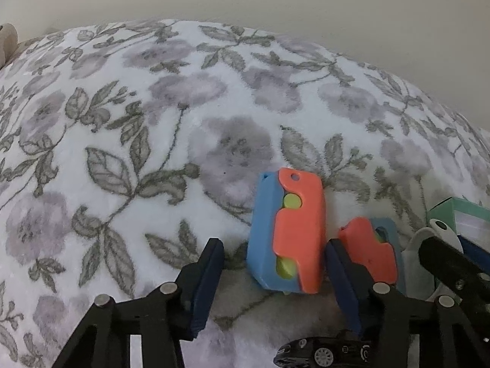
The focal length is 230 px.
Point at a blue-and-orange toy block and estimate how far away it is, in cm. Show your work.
Position in the image: (287, 239)
Edge pixels: (251, 227), (324, 233)
Span in the image = sqrt((324 - 251)**2 + (233 - 227)**2) = 73 px
Real span ~ 4.0 cm
Distance from the camera = focal length * real span / span in the image = 230 * 4.0 / 73 = 12.6 cm
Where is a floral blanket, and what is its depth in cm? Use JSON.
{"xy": [120, 145], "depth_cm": 14.0}
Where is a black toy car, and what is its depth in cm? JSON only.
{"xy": [326, 356], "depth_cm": 8.2}
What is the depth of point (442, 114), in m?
0.269
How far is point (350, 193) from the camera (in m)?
0.161
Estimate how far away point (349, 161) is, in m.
0.177
